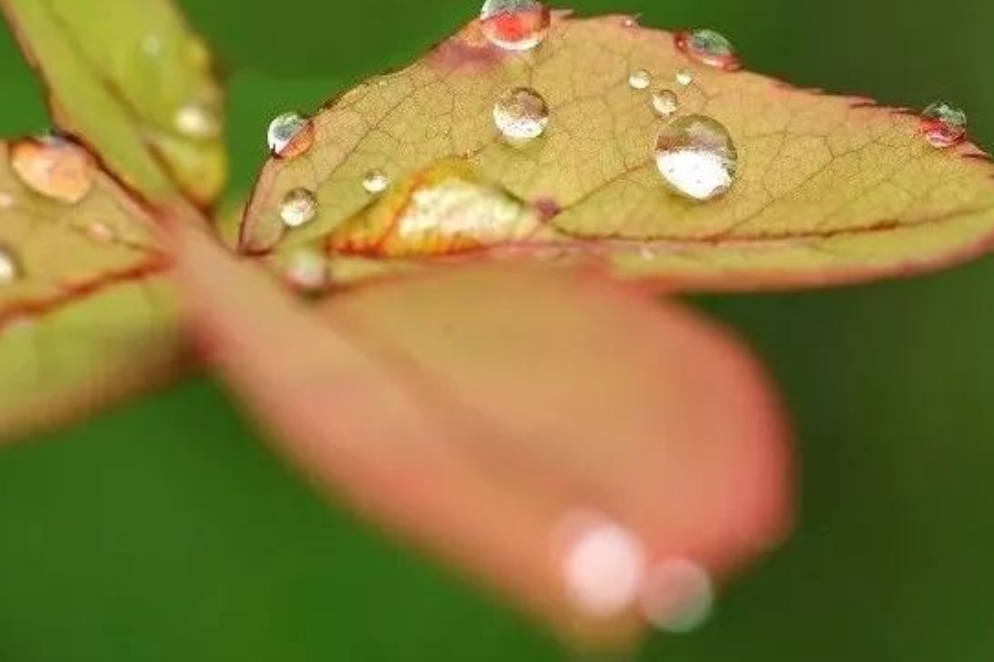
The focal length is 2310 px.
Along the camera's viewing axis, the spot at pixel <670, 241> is 0.112 m out.
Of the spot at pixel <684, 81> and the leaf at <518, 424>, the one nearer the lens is the leaf at <518, 424>.
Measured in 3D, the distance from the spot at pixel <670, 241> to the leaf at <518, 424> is 0.028 m.
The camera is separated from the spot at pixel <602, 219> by 0.114 m.
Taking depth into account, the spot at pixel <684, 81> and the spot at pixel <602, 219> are 0.009 m apart.
